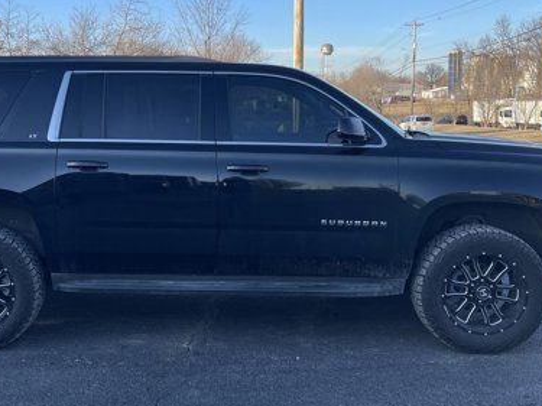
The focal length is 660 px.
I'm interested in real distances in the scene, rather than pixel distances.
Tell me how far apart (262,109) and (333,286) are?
132cm

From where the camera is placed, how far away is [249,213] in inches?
174

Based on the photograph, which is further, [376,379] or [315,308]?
[315,308]

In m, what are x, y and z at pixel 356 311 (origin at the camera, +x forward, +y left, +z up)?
(5.59, -0.70, -0.90)

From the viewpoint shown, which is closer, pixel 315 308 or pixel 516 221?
pixel 516 221

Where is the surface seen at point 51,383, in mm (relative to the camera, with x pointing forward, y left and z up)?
(3952, 1347, -1109)

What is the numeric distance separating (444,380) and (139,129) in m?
2.57

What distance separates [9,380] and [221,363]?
1.35m

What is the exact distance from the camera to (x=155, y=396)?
382 cm

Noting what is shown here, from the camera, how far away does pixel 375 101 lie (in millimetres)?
58024

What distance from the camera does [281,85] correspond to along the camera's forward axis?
4618mm

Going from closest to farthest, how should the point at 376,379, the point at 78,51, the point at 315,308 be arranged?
the point at 376,379 → the point at 315,308 → the point at 78,51

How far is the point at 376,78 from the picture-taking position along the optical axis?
73.5 metres

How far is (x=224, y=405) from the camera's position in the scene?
148 inches

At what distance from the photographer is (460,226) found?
473cm

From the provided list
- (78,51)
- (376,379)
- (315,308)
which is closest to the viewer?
(376,379)

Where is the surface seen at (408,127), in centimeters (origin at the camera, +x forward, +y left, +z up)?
(526, -107, 60)

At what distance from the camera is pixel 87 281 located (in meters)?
4.51

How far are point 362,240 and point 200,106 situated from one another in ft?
4.74

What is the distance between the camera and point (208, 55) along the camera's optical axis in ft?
73.3

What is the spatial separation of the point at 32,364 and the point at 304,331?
199 cm

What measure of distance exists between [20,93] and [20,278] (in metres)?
1.29

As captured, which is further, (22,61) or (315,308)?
(315,308)
